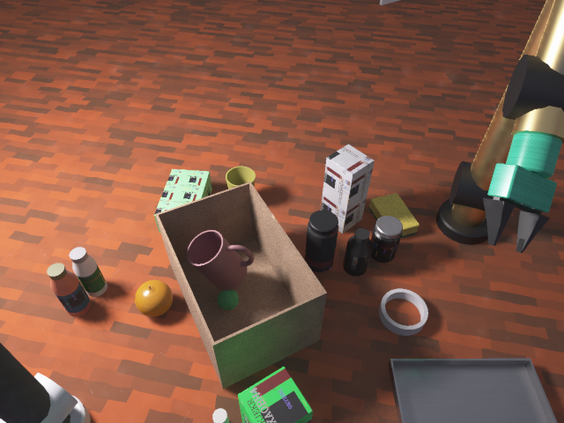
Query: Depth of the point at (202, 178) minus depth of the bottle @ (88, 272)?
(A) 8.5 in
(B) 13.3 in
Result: A
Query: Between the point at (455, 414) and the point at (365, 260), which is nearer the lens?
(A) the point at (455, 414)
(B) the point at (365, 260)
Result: A
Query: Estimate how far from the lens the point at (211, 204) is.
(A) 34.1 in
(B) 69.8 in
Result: A
